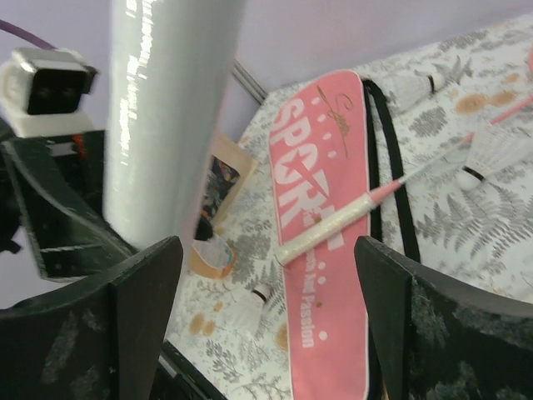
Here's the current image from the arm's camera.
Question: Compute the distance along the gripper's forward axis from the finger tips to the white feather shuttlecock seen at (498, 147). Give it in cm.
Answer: 20.1 cm

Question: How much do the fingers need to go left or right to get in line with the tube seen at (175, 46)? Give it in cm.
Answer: 4.2 cm to the left

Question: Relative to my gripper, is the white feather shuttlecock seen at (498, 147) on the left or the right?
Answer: right

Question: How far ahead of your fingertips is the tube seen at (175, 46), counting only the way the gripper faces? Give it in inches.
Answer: 2.8 in

